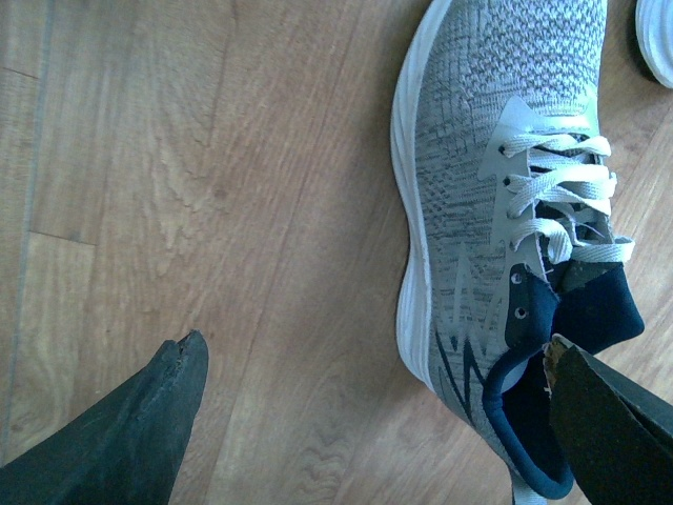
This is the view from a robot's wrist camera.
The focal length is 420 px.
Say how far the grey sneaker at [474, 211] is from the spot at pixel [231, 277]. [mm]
148

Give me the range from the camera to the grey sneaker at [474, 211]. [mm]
197

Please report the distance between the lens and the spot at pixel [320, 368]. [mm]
299

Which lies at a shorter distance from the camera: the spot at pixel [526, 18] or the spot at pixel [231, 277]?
spot at pixel [526, 18]

